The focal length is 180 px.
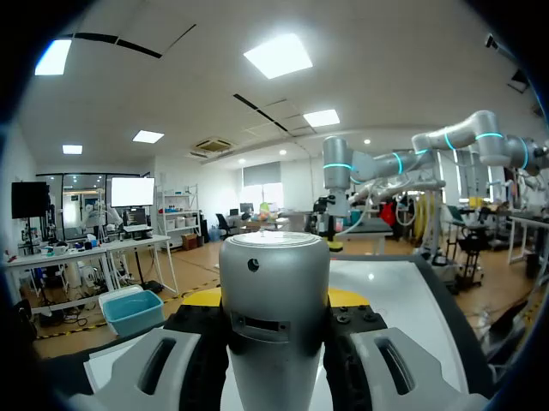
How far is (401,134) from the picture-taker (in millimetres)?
3282

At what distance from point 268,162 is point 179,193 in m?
2.92

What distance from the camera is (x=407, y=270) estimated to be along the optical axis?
1.715 ft

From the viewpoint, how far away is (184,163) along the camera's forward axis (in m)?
4.78

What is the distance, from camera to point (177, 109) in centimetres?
219.3

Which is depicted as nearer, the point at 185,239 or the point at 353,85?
the point at 353,85

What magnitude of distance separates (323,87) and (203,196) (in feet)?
15.30

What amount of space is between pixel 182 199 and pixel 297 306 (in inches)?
217.44

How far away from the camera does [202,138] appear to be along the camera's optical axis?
3571mm

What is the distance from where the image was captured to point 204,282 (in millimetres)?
2300

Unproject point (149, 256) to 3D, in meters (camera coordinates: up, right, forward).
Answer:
(-1.064, -3.063, 3.427)

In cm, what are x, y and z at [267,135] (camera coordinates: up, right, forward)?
(176.2, -26.6, 393.7)

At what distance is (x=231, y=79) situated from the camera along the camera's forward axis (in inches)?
70.12

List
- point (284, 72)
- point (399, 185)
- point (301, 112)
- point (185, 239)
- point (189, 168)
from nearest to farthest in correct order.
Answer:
point (399, 185) → point (284, 72) → point (301, 112) → point (185, 239) → point (189, 168)

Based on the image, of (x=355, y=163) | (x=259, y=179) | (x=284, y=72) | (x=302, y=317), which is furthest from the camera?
(x=259, y=179)

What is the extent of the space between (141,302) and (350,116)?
13.534 ft

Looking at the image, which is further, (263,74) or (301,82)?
(301,82)

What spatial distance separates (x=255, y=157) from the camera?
5.24 meters

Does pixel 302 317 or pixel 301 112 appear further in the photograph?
pixel 301 112

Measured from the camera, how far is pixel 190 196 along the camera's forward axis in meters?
5.04

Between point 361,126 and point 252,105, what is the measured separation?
2.37 metres

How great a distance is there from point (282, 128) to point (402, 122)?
2656 mm

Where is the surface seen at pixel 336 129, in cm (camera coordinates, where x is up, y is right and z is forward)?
(183.4, 129.2, 361.4)
